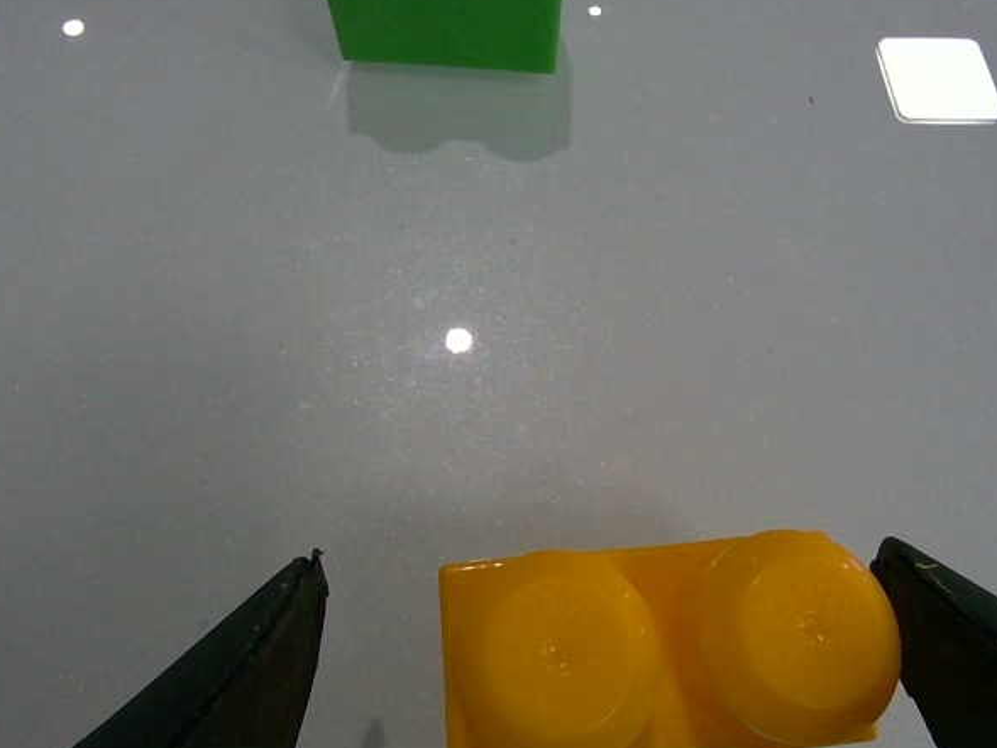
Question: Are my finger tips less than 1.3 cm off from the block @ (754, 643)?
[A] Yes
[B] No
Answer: [B]

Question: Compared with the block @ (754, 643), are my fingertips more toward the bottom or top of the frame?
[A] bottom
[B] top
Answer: [B]

